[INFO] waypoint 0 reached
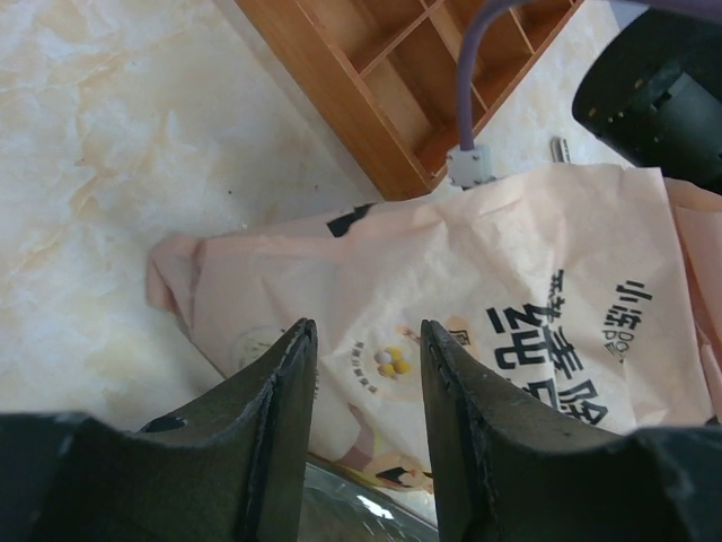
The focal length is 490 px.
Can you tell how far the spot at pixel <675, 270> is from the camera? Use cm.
16.9
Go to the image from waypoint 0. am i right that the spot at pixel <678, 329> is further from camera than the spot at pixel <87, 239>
No.
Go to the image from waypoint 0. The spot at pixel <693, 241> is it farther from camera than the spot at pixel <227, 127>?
No.
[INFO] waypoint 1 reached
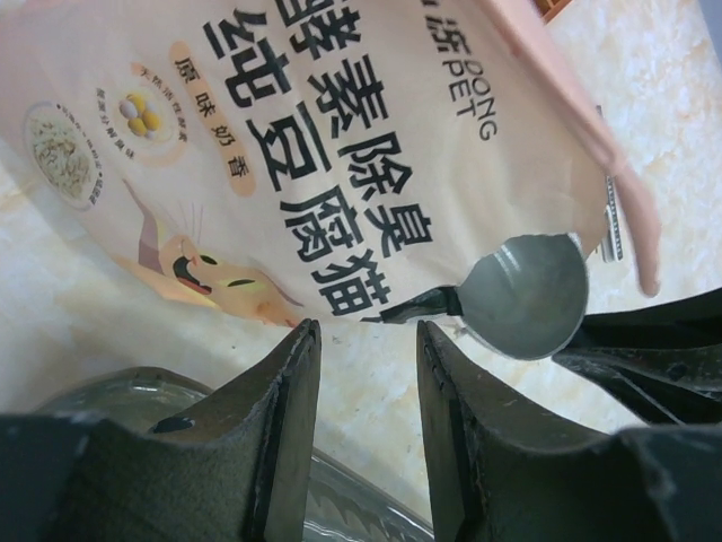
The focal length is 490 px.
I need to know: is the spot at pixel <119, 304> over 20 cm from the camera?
Yes.
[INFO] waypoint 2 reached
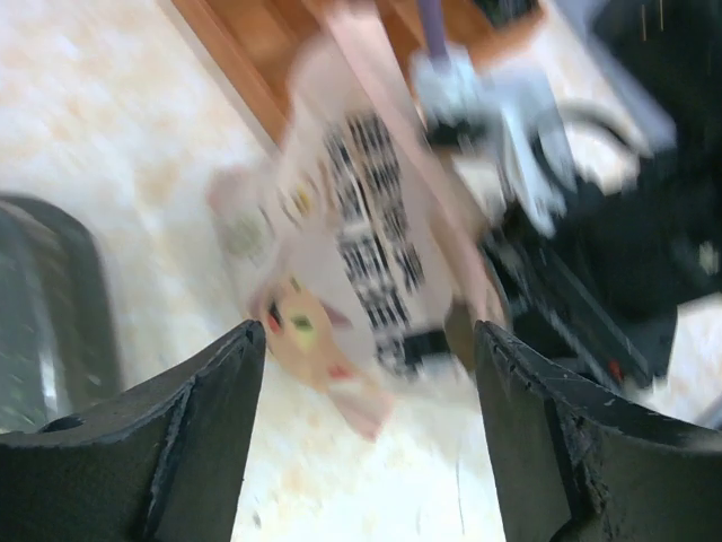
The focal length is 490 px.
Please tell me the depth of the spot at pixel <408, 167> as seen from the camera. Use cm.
22.8
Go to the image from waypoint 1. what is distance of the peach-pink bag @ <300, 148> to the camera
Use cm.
16.3
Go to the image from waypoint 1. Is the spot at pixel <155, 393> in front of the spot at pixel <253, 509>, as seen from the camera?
No.
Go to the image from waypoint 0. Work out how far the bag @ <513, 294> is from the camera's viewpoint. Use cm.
17.5
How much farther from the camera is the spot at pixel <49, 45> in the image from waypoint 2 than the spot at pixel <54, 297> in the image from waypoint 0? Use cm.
18.5
